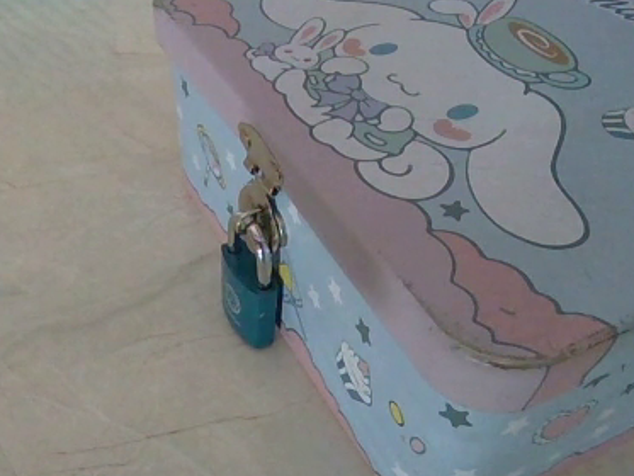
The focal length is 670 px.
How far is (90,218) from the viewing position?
0.818 feet

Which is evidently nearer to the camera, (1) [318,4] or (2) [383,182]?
(2) [383,182]

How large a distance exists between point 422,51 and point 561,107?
1.59 inches

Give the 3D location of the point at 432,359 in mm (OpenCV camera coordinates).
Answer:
(22, 23, 129)

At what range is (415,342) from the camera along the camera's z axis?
132mm

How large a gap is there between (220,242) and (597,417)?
137mm

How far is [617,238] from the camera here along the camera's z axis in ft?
0.47

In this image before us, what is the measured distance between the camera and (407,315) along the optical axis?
0.13 meters

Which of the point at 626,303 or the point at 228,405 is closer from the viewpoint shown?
the point at 626,303

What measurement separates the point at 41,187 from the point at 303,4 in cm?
12.8

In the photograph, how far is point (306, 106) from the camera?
174 millimetres

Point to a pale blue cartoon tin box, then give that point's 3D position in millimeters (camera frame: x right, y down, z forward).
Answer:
(490,147), at (39, -21, 164)

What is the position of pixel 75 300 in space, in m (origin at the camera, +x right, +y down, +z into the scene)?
(-0.082, 0.021, 0.219)

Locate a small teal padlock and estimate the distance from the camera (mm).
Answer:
[250, 296], 191 mm

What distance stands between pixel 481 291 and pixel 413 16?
0.351 feet

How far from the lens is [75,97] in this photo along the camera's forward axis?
309mm

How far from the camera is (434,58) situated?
19.1 centimetres

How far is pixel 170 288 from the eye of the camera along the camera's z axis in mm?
226

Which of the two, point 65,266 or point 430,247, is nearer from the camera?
point 430,247
